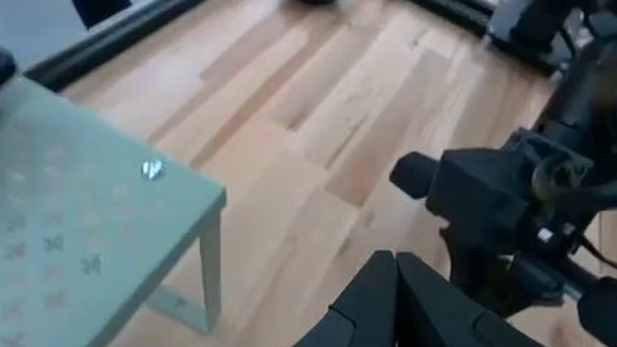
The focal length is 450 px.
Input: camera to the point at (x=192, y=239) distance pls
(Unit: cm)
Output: 18.4 cm
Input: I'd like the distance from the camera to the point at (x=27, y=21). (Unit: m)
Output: 1.833 m
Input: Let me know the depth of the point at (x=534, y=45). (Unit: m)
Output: 0.600 m
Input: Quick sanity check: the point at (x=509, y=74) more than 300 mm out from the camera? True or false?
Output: True
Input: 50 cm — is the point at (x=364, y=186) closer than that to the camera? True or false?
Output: True
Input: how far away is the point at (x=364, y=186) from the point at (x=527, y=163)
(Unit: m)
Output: 0.205 m
